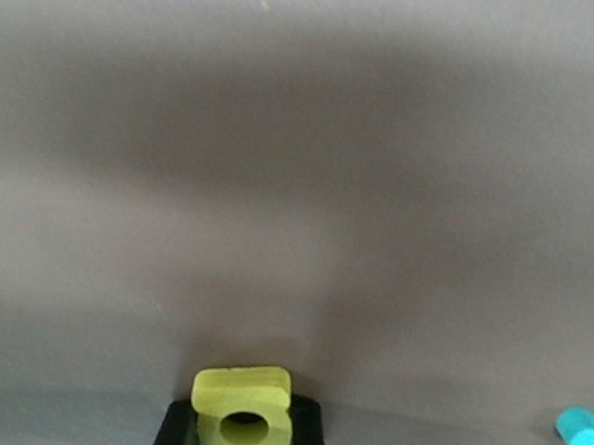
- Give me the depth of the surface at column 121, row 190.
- around 13.3 cm
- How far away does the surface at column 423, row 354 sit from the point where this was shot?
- around 15.1 cm
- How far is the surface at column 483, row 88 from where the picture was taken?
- around 12.6 cm
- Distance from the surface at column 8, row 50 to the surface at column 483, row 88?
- around 9.8 cm
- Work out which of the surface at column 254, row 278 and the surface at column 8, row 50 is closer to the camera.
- the surface at column 8, row 50
